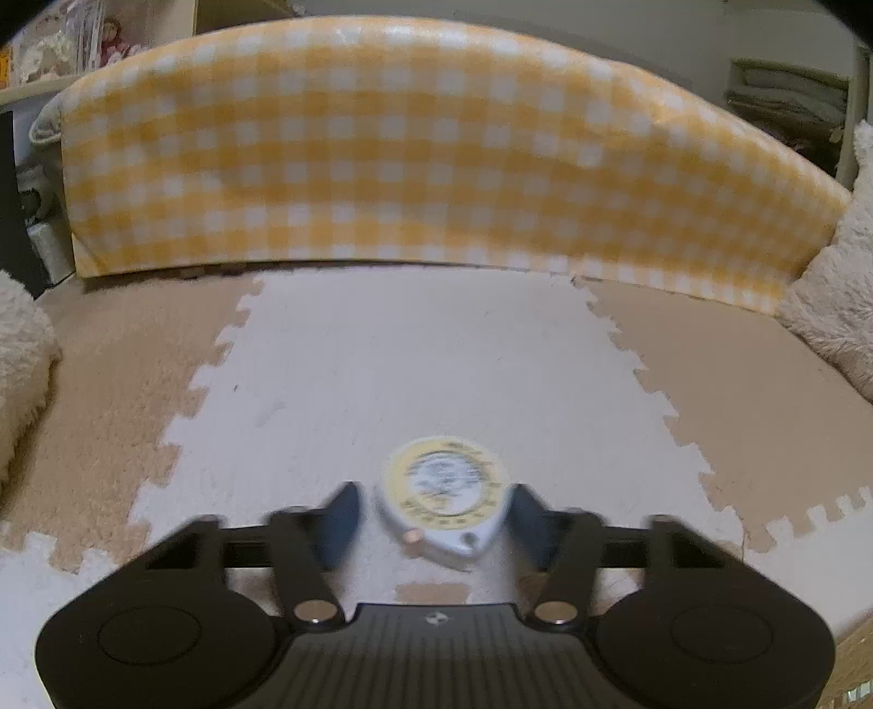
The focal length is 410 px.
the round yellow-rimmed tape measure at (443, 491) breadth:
5.0 centimeters
